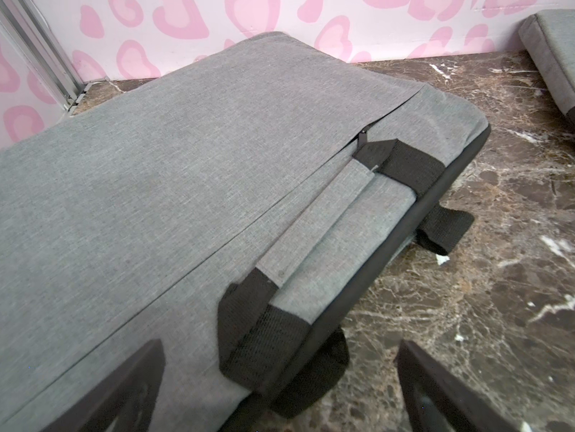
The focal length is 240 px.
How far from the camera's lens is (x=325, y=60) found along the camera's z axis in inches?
11.32

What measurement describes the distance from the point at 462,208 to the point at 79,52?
1.688 ft

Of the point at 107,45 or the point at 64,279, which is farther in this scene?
the point at 107,45

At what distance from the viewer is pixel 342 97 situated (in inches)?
9.16

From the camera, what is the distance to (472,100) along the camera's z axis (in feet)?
0.965

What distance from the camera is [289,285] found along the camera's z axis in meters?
0.134

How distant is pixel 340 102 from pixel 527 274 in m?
0.190

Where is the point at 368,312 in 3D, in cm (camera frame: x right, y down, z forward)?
(5.3, 6.0, 16.2)

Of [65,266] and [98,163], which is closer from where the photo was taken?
[65,266]

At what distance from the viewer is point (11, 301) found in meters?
0.128

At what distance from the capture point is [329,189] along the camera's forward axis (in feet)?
0.551

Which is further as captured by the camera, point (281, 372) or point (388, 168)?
point (388, 168)

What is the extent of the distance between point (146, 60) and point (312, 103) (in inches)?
11.65

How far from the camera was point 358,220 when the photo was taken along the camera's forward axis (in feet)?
0.513

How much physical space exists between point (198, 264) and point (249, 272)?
3.1cm

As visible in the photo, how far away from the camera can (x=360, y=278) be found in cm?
14.3

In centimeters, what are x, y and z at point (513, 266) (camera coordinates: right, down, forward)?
(16.2, 3.4, 17.9)

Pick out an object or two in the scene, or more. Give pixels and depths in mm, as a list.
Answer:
- black handle strap (259, 333): 120 mm
